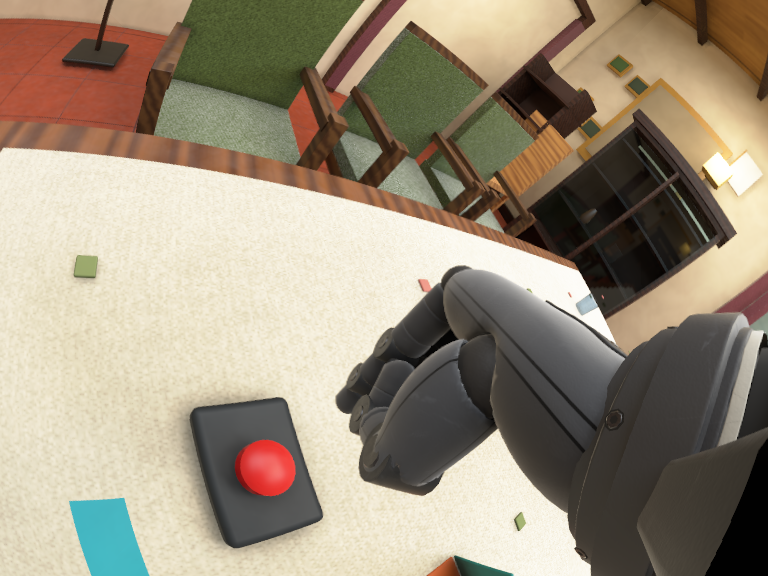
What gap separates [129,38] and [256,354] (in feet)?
9.473

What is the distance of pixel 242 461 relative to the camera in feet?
0.649

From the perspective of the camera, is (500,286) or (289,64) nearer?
(500,286)

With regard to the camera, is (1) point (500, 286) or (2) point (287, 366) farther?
(2) point (287, 366)

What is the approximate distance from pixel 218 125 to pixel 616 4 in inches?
194.78

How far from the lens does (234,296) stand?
31.9 cm

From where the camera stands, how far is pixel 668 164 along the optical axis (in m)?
1.932

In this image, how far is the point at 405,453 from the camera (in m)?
0.089

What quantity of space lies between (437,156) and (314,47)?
95.2 centimetres

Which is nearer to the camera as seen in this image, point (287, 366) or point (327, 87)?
point (287, 366)

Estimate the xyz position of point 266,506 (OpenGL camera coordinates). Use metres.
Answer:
(-0.092, -0.172, -0.207)

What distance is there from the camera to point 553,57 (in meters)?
3.004

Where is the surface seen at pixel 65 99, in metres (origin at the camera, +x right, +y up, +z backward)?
(-1.672, 0.990, -0.919)

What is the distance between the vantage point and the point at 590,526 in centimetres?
3.9

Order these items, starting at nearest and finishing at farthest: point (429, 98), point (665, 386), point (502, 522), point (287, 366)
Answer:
point (665, 386)
point (287, 366)
point (502, 522)
point (429, 98)

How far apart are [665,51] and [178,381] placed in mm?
5094

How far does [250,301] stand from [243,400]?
108 millimetres

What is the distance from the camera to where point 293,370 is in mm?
319

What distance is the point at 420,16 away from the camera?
2.378 meters

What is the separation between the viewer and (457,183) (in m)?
1.877

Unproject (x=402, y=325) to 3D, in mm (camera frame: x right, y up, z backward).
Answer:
(8, -17, -148)

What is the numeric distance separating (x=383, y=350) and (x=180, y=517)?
219 mm

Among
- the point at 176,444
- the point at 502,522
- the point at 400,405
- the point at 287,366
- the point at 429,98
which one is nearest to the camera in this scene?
the point at 400,405
